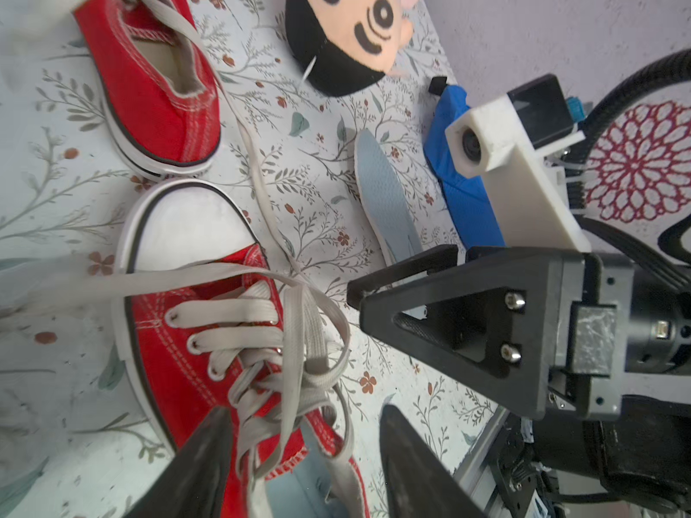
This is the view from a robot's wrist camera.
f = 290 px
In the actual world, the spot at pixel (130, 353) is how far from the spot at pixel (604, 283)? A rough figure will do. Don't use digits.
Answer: twenty-one centimetres
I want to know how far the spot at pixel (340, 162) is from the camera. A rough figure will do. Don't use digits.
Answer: thirty centimetres
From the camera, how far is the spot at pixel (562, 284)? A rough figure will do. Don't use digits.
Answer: twelve centimetres
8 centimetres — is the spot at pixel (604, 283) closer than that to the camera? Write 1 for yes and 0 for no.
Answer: 0
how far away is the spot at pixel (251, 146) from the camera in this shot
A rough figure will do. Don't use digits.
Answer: twenty-one centimetres
